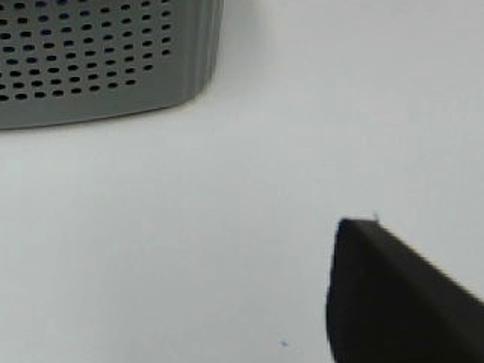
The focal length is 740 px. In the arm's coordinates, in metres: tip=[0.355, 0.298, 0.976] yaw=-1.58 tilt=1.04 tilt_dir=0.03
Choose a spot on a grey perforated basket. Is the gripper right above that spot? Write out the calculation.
Grey perforated basket: at (20, 38)
Spot straight below the gripper: below the picture
Gap right in the picture ≈ -0.066 m
Gap up in the picture ≈ 0.201 m
Picture right, in the arm's axes = (cos(yaw), sin(yaw)) = (cos(-1.58), sin(-1.58)) = (-0.009, -1.000)
Picture up, in the arm's axes = (-sin(yaw), cos(yaw)) = (1.000, -0.009)
Move = gap right × picture right + gap up × picture up = -0.066 × (-0.009, -1.000) + 0.201 × (1.000, -0.009) = (0.202, 0.064) m
New position = tip + move = (0.355, 0.298) + (0.202, 0.064) = (0.557, 0.362) m
Distance to move = √(0.202² + 0.064²) = 0.212 m
Lined up (within 0.02 m)? 0.212 ≥ 0.02, so no
